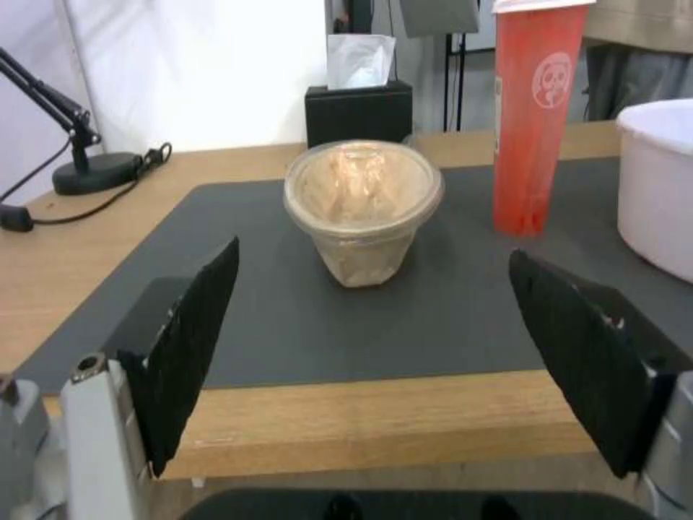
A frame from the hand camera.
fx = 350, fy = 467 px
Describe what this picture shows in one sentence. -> Two black gripper fingers reach toward a lidded plastic bowl on a dark mat, with a tall red cup, a white tub, a black tissue box and a black stand nearby.
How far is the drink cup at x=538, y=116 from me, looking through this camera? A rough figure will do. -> ~33 cm
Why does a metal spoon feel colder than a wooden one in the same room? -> Metal conducts heat away from your hand faster than wood does.
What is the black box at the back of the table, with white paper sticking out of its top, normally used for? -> It dispenses tissues for wiping or cleaning.
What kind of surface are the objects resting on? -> They are on a light wooden table partly covered by a dark grey mat.
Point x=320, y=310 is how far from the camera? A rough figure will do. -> ~31 cm
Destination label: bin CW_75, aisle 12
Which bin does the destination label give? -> CW_75
